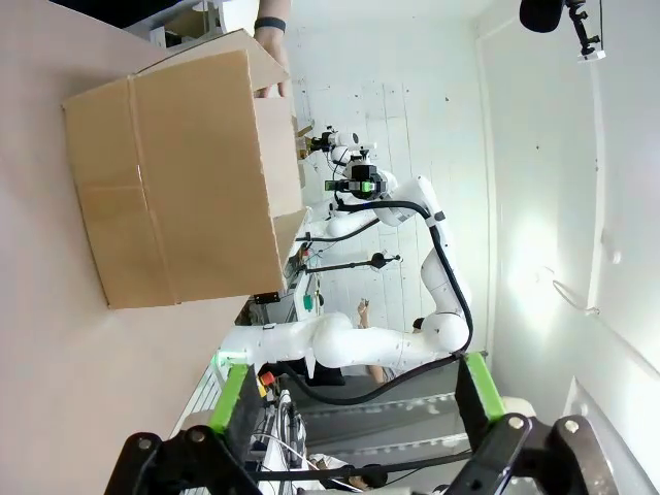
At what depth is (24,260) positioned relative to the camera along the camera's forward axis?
0.26 m

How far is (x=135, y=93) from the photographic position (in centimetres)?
31.1

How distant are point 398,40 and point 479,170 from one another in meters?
1.40

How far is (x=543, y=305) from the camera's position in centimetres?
257.3

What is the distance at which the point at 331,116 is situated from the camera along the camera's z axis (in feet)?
10.43

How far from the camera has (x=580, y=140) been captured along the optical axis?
1784mm

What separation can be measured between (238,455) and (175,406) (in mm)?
491

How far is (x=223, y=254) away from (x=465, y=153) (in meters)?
3.27

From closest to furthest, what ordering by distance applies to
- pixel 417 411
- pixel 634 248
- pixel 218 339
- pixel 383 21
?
pixel 218 339 < pixel 634 248 < pixel 383 21 < pixel 417 411

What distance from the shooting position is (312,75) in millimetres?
3055

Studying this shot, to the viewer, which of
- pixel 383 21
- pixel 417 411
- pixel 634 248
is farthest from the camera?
pixel 417 411

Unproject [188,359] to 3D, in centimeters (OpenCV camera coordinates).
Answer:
(-24.0, 17.9, 58.4)

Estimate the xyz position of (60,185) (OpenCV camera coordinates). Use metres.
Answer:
(-0.289, -0.073, 0.323)

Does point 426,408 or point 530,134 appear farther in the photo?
point 426,408

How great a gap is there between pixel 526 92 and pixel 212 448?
2.88 meters

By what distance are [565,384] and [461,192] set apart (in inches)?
76.48

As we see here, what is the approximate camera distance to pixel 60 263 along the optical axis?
317 mm

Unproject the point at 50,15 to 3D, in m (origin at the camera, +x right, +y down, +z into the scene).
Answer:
(-0.316, -0.268, 0.270)

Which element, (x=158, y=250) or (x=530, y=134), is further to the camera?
(x=530, y=134)

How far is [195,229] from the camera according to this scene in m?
0.36

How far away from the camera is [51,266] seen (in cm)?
30.2

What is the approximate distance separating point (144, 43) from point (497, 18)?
9.318 ft

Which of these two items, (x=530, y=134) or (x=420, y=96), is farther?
(x=420, y=96)
